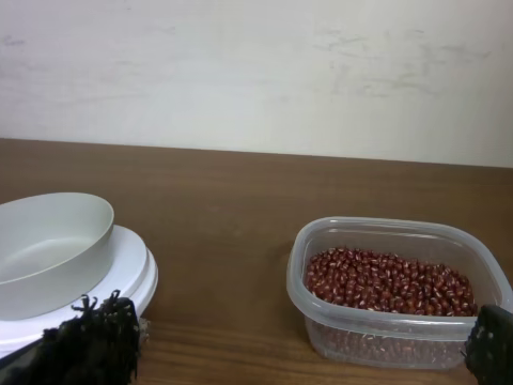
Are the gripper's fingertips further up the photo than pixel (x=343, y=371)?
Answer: Yes
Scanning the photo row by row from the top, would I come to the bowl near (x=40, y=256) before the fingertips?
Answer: Yes
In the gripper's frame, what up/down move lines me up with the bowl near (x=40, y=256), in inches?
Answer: Down by 4.2 in
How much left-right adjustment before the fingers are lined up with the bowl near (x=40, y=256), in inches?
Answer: Left by 9.5 in
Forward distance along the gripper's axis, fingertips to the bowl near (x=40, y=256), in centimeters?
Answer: 18.1 cm
